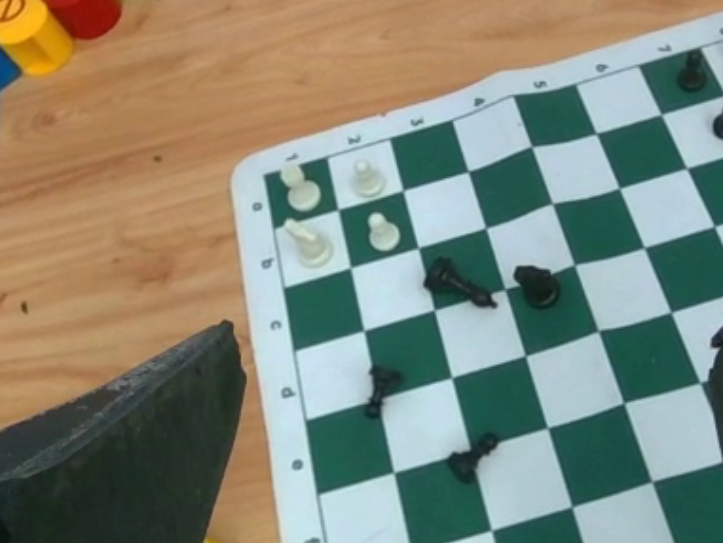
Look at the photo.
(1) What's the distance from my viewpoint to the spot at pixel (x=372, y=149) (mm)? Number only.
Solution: 468
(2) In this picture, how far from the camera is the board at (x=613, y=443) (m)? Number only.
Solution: 0.36
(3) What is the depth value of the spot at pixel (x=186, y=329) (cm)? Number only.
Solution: 45
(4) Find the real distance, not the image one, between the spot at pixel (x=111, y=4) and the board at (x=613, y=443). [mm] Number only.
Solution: 420
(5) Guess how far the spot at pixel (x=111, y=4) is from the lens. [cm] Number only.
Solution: 56
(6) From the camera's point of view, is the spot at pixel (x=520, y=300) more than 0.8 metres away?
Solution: no
